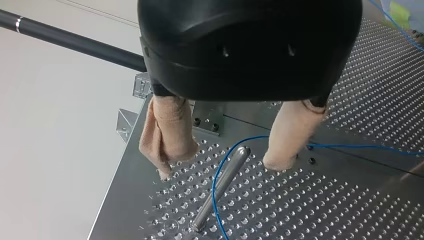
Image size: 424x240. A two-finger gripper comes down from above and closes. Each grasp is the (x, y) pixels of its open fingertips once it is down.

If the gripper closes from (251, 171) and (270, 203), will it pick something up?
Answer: No

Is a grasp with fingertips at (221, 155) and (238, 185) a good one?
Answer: Yes

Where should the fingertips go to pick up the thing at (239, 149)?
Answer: [[214, 168], [249, 179]]

